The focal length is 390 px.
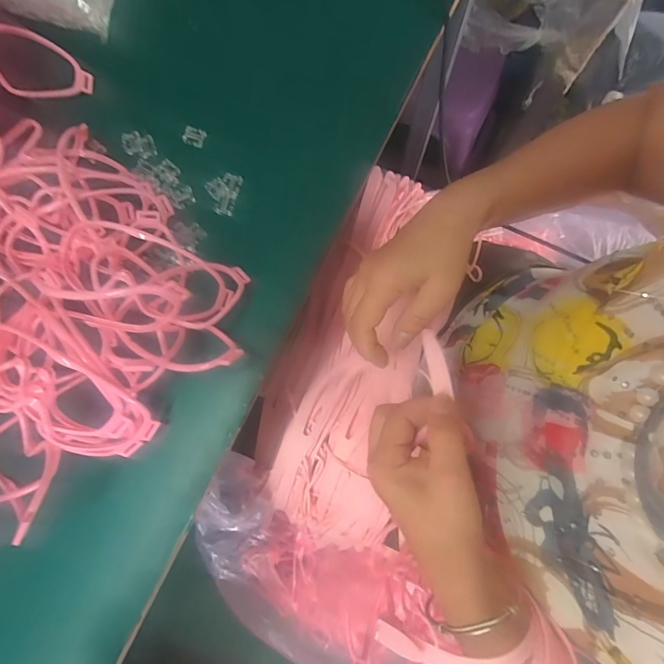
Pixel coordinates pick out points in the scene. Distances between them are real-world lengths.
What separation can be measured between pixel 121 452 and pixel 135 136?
286 millimetres

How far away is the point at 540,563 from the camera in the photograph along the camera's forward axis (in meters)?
0.252

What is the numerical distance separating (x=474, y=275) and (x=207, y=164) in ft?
0.998

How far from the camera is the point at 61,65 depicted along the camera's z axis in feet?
1.217

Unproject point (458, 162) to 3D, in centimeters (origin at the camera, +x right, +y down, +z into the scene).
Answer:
(34.2, -45.9, 106.8)

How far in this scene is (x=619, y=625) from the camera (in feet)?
0.665

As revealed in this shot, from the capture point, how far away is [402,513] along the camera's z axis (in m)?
0.236

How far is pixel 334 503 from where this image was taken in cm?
44.0

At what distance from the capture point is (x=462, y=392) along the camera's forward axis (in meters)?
0.362

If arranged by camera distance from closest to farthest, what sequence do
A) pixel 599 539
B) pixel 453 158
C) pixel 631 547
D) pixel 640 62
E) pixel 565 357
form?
1. pixel 631 547
2. pixel 599 539
3. pixel 565 357
4. pixel 640 62
5. pixel 453 158

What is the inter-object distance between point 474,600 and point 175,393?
257mm

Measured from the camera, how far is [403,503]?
237 millimetres

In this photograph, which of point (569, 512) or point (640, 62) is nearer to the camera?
point (569, 512)

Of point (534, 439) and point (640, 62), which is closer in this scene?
point (534, 439)

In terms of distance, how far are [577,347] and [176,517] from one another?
319mm

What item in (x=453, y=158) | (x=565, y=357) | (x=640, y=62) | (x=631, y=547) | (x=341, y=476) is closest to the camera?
(x=631, y=547)

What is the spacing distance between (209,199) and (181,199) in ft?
0.088

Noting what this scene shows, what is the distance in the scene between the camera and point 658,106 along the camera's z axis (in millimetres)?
287

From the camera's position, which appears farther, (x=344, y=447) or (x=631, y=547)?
(x=344, y=447)

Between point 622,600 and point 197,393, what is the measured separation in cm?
30.0

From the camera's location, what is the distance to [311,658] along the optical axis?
28.04 inches

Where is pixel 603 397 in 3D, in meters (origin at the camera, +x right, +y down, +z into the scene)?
(0.153, 0.037, 0.223)

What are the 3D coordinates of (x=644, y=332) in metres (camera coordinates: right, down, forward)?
(0.174, 0.000, 0.219)
